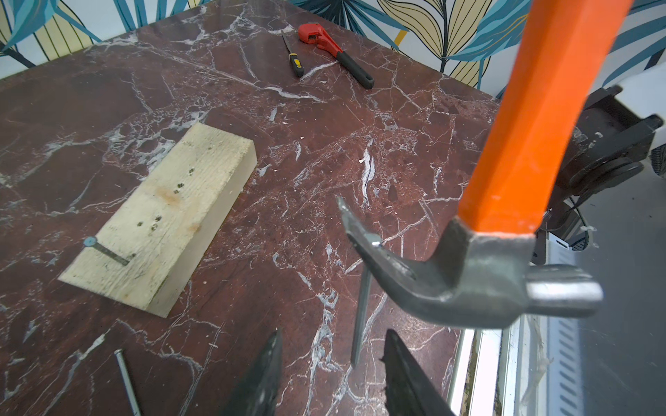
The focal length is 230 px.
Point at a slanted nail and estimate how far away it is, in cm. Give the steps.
Pixel: (108, 252)
Edge pixels: (84, 239), (129, 261)
Span in the image = √((129 − 84)² + (261 − 239)²) = 50 px
True span ≈ 4.2 cm
Distance from the camera = focal length × true span ÷ span in the image = 230 × 4.2 ÷ 50 = 19.3 cm
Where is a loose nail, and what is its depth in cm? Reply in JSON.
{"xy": [126, 381], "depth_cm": 19.6}
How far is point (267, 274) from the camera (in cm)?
26.0
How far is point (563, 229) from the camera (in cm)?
35.0
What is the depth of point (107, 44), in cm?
41.8
